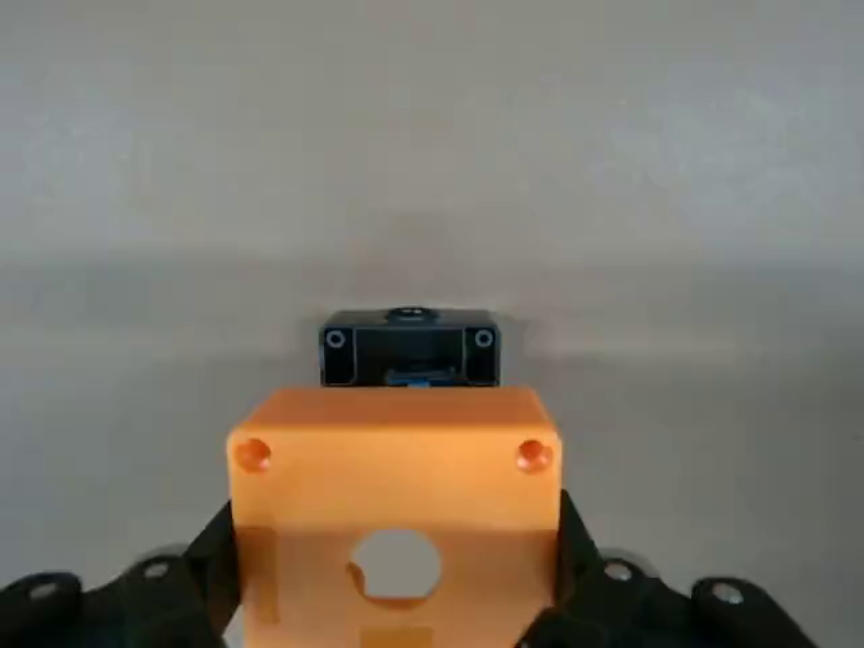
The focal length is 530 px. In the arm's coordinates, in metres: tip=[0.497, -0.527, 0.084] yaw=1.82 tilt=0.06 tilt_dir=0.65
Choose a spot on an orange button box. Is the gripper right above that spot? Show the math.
Orange button box: at (394, 486)
Going straight down, the gripper lands at: (414, 407)
Error right in the picture: about -0.001 m
Error up in the picture: about 0.022 m (as if seen from straight overhead; perspective puts the point's pixel below the landing spot)
Picture right, in the arm's axes = (cos(yaw), sin(yaw)) = (cos(1.82), sin(1.82)) = (-0.247, 0.969)
Picture up, in the arm's axes = (-sin(yaw), cos(yaw)) = (-0.969, -0.247)
Move = error right * picture right + error up * picture up = -0.001 * (-0.247, 0.969) + 0.022 * (-0.969, -0.247) = (-0.021, -0.006) m
Goal = tip + move = (0.497, -0.527) + (-0.021, -0.006) = (0.476, -0.533) m
Length of the move = sqrt((-0.021)^2 + (-0.006)^2) = 0.022 m
Lined up (within 0.02 m)? 0.022 >= 0.02, so no
